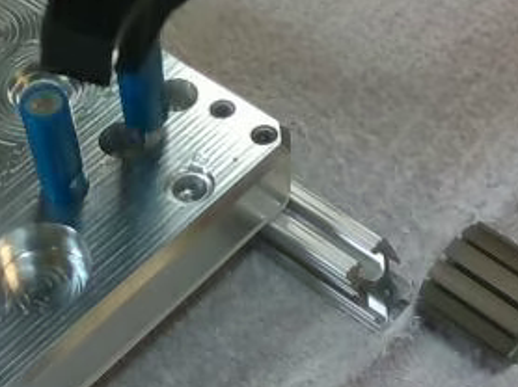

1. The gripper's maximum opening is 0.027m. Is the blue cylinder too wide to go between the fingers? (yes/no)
No
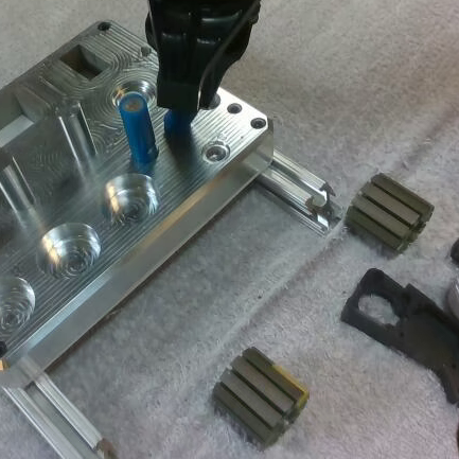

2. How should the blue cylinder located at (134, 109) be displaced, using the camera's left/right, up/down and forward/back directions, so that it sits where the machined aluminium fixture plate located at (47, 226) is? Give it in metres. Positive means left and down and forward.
[0.055, 0.070, 0.015]
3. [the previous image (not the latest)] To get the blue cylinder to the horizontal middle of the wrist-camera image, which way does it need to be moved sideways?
right
